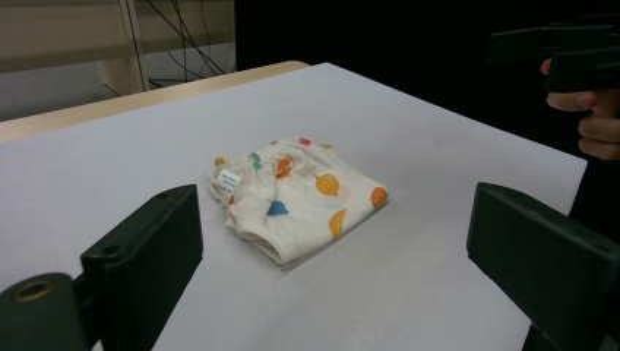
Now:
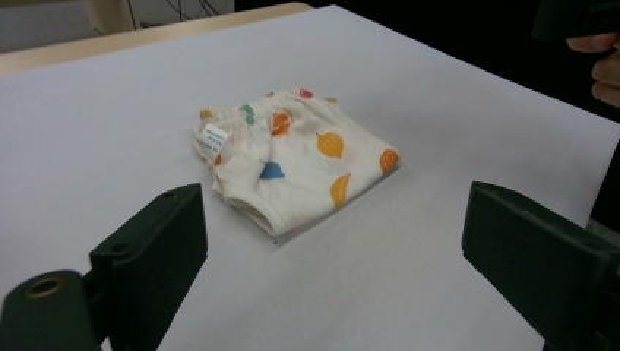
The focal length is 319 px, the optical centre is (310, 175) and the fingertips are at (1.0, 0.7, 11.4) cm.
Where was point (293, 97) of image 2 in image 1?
[293, 144]
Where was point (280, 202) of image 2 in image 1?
[285, 234]
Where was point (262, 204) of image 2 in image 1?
[270, 235]
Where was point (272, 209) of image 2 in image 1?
[279, 240]
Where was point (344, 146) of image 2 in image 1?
[339, 186]
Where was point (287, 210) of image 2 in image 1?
[292, 241]
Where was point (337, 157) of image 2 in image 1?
[333, 195]
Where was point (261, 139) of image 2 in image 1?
[267, 181]
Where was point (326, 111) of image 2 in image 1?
[323, 156]
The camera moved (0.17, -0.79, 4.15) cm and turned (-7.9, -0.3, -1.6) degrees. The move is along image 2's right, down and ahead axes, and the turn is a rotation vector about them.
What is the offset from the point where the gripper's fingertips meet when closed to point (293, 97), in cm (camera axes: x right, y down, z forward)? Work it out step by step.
Same point in image 1: (293, 144)
Lens distortion: small
Corrected for the turn = (293, 144) rotated by (7.9, 0.3, 1.6) degrees = (296, 98)
Disparity in x = 296 − 293 = 3 px, too small to triangulate
Depth ≈ 32.1 cm
Right of the camera = (x − centre x) × depth / focal length = (293 − 310) × 32.1 / 319 = -1.7 cm
Down from the camera = (y − centre y) × depth / focal length = (97 − 175) × 32.1 / 319 = -7.8 cm
From the fingertips = (right, down, depth) − fingertips = (-1.7, -7.8, 32.1) − (1.0, 0.7, 11.4) = (-2.7, -8.5, 20.7) cm
Between the fingers? no
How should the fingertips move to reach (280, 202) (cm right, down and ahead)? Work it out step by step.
Same point in image 1: (285, 234)
Lens distortion: small
Corrected for the turn = (285, 234) rotated by (7.9, 0.3, 1.6) degrees = (286, 189)
Disparity in y = 189 − 202 = -13 px
Pixels from centre = 189 − 175 = 14 px
Depth = (focal length × move down − pixels from centre × move ahead) / disparity = (319 × (-0.79) − 14 × 4.15) / (-13) = (-252.01 − 58.1) / (-13) = -310.11 / (-13) = 23.9 cm
Right of the camera = (x − centre x) × depth / focal length = (280 − 310) × 23.9 / 319 = -2.2 cm
Down from the camera = (y − centre y) × depth / focal length = (202 − 175) × 23.9 / 319 = 2.0 cm
From the fingertips = (right, down, depth) − fingertips = (-2.2, 2.0, 23.9) − (1.0, 0.7, 11.4) = (-3.2, 1.3, 12.5) cm
Between the fingers? no
